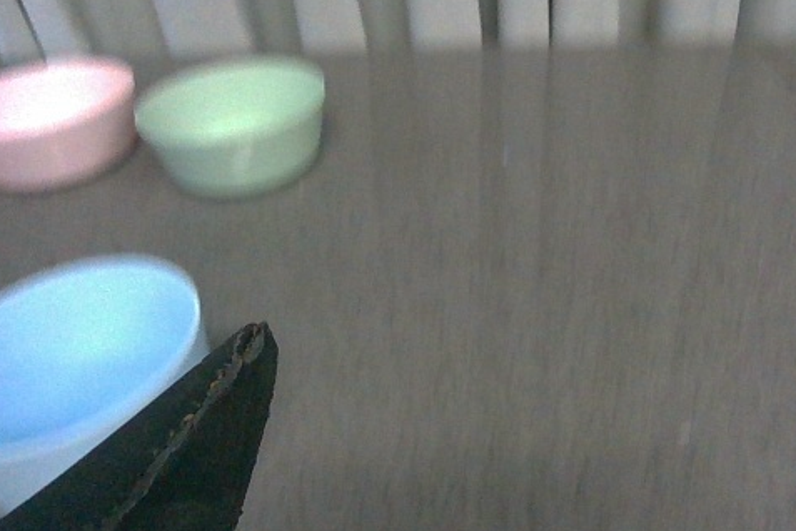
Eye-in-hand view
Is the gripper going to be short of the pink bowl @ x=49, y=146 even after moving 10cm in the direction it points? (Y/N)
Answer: Y
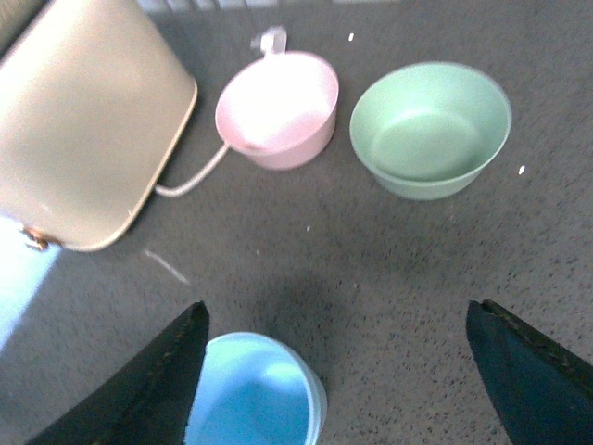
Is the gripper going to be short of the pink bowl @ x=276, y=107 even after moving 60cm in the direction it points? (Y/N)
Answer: N
